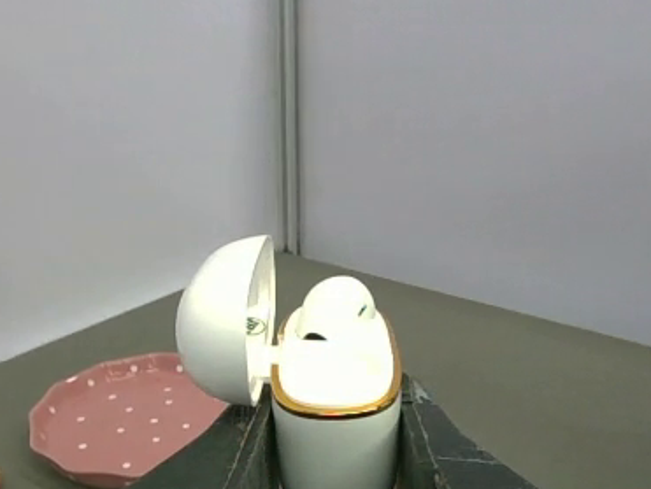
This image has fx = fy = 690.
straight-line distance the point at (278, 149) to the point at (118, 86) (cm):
29.9
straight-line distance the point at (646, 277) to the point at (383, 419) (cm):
77.3
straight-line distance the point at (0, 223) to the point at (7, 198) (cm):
2.7
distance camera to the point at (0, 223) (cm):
71.9
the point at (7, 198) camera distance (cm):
72.1
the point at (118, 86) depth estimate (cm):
80.8
